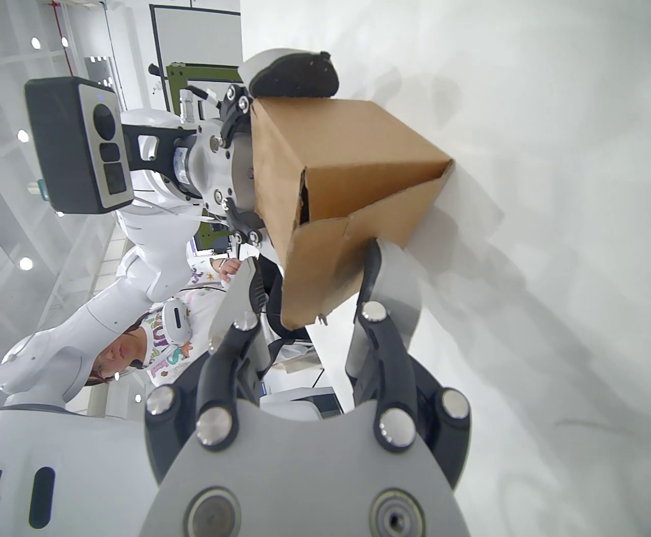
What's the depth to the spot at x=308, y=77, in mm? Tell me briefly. Measured from the camera, the spot at x=308, y=77 is 131 mm away.
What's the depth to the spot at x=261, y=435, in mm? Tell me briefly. From the lens, the spot at x=261, y=435 is about 56 mm away.
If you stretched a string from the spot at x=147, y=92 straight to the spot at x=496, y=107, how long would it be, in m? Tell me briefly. The spot at x=147, y=92 and the spot at x=496, y=107 are 6.892 m apart.
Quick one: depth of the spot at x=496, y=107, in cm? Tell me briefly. The distance between the lens and the spot at x=496, y=107 is 9.4 cm.
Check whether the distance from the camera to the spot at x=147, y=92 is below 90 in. no
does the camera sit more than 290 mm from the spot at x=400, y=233 no
